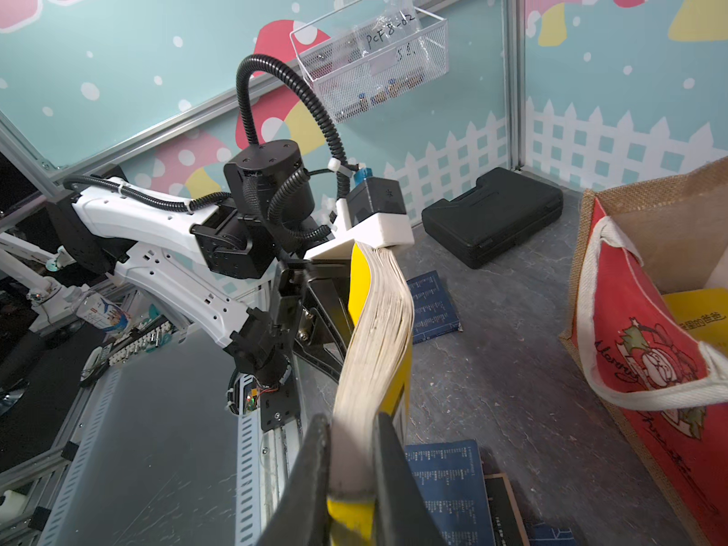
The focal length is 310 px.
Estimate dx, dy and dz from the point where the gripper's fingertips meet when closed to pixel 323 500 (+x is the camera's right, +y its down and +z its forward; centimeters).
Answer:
(-0.5, -0.7, -3.7)

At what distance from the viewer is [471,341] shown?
0.530 meters

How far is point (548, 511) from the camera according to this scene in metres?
0.353

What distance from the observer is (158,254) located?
0.439 m

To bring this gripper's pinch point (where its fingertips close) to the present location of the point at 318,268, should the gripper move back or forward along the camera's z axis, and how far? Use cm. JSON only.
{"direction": "forward", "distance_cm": 14.3}

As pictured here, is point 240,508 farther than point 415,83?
No

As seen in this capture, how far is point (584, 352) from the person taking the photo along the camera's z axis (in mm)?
339

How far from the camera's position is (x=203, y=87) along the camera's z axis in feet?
1.920

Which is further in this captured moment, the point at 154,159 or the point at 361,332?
the point at 154,159

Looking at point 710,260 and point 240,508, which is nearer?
point 710,260

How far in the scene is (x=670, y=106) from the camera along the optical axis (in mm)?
517

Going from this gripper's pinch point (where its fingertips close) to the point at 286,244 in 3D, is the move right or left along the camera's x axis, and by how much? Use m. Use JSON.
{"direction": "left", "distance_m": 0.068}

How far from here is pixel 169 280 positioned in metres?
0.445

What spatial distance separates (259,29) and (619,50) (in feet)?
2.155

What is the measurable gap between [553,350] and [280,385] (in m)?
0.466

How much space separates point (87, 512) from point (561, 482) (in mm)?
749

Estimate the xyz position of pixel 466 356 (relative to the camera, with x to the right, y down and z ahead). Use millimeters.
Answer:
(167, 127, 513)

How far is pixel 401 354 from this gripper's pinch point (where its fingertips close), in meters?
0.029

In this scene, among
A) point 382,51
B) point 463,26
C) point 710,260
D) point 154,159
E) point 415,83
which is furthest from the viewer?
point 463,26

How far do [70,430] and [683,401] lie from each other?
1037mm

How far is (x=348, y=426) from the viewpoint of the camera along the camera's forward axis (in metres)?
0.084

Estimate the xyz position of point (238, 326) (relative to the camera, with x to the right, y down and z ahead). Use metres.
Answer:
(-0.206, 0.080, 0.494)

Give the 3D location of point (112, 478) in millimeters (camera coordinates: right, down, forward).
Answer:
(-468, 355, 559)

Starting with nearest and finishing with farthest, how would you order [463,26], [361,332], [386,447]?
1. [386,447]
2. [361,332]
3. [463,26]

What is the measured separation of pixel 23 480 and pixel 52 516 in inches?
5.90

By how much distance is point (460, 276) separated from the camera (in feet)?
2.099

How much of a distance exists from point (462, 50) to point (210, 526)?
0.976 meters
